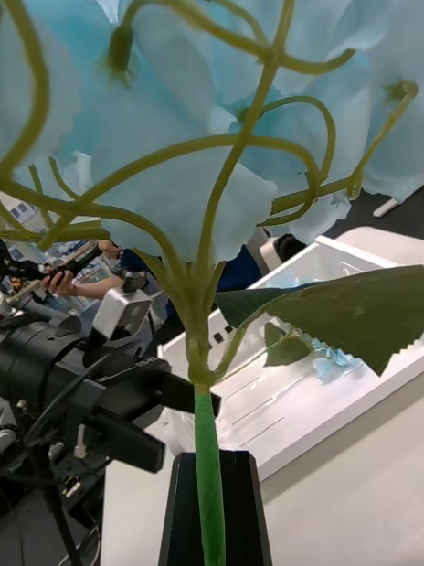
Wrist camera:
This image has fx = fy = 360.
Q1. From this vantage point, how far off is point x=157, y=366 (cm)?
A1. 33.3 centimetres

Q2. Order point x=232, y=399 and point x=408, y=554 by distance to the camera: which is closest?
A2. point x=408, y=554

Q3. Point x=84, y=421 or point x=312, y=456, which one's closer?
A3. point x=84, y=421

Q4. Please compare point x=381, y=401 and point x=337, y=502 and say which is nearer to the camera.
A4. point x=337, y=502

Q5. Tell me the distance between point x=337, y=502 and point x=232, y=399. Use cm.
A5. 23.9 centimetres

